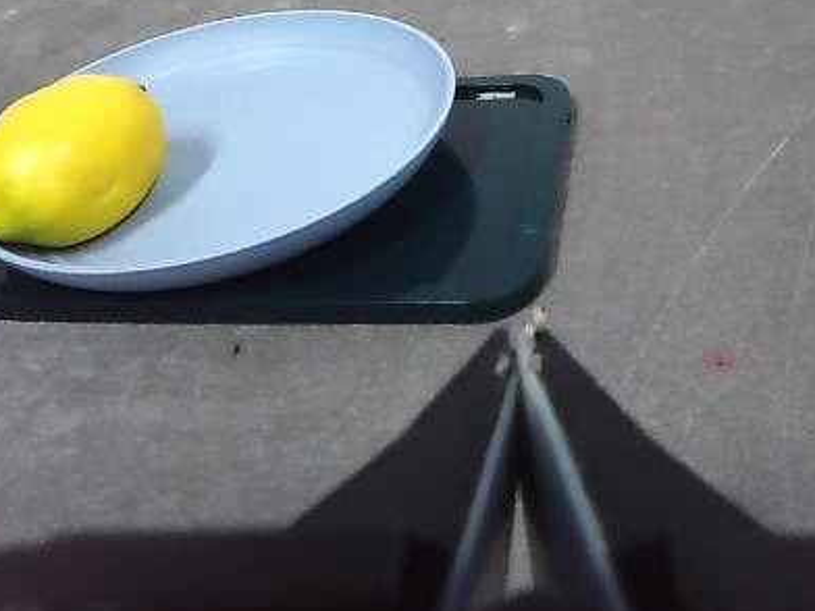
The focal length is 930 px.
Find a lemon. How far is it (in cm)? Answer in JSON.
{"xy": [67, 163], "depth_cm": 33.8}
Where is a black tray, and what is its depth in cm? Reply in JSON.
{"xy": [454, 248], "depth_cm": 34.3}
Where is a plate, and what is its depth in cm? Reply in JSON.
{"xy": [302, 117], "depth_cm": 42.4}
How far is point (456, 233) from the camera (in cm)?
35.0
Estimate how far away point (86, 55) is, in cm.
53.3
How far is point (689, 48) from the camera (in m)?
0.47
